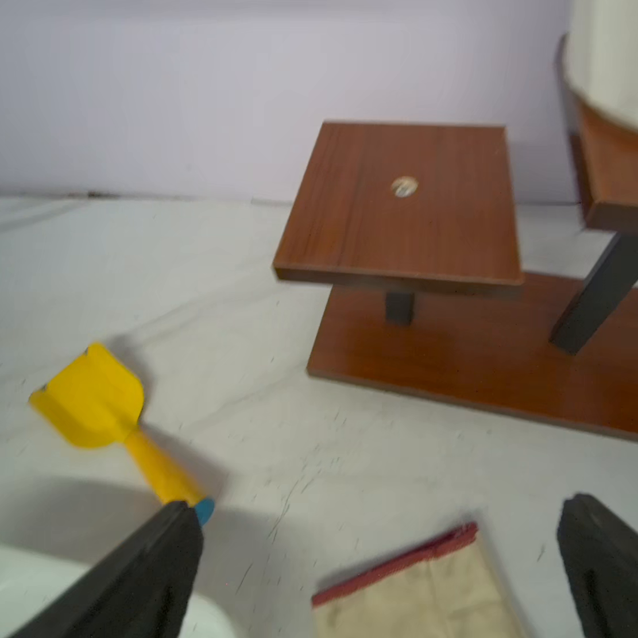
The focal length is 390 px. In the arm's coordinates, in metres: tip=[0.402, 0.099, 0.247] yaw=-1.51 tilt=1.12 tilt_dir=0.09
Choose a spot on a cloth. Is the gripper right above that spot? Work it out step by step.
Cloth: pixel (429, 600)
Where the gripper would land: (391, 583)
Gap right in the image ≈ 0.026 m
Gap up in the image ≈ -0.009 m
Image right, in the arm's axes = (cos(yaw), sin(yaw)) = (cos(-1.51), sin(-1.51)) = (0.061, -0.998)
Image up, in the arm's axes = (-sin(yaw), cos(yaw)) = (0.998, 0.061)
Move = gap right * image right + gap up * image up = 0.026 * (0.061, -0.998) + (-0.009) * (0.998, 0.061) = (-0.007, -0.026) m
Target = tip + move = (0.402, 0.099) + (-0.007, -0.026) = (0.395, 0.073) m
Length of the move = sqrt((-0.007)^2 + (-0.026)^2) = 0.027 m
Lined up (within 0.02 m)? 0.027 >= 0.02, so no
